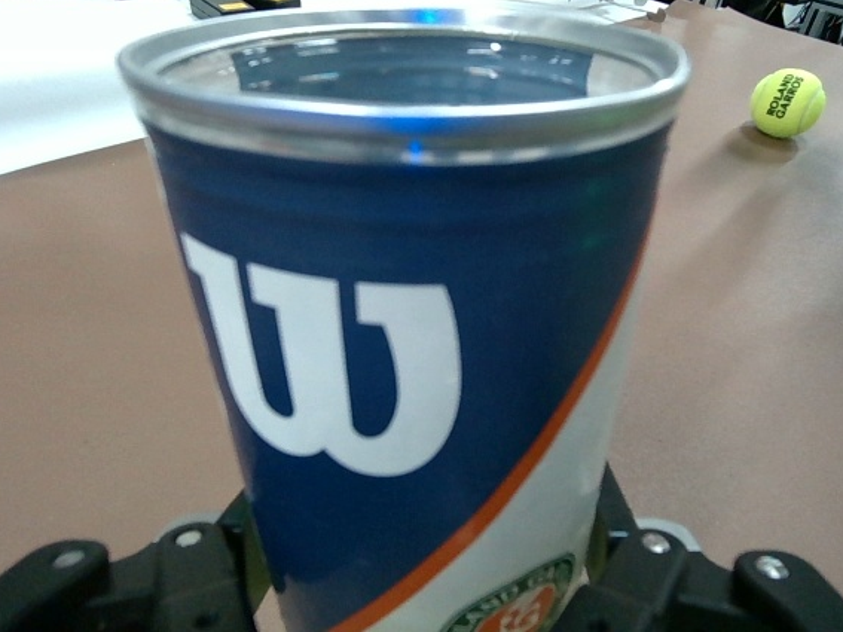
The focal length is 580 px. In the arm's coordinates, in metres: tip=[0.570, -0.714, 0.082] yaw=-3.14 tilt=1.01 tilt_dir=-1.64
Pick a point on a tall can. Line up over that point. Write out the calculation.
Tall can: at (409, 194)
Where the gripper would land: (426, 620)
Gap right in the picture ≈ -0.010 m
Gap up in the picture ≈ -0.035 m (measured parallel to the ground, though from here the point appears above the landing spot)
Picture right, in the arm's axes = (cos(yaw), sin(yaw)) = (cos(-3.14), sin(-3.14)) = (-1.000, -0.002)
Picture up, in the arm's axes = (-sin(yaw), cos(yaw)) = (0.002, -1.000)
Move = gap right × picture right + gap up × picture up = -0.010 × (-1.000, -0.002) + (-0.035) × (0.002, -1.000) = (0.010, 0.035) m
New position = tip + move = (0.570, -0.714) + (0.010, 0.035) = (0.580, -0.679) m
Distance to move = √(0.010² + 0.035²) = 0.036 m
Lined up before moving (within 0.02 m)? 0.036 ≥ 0.02, so no
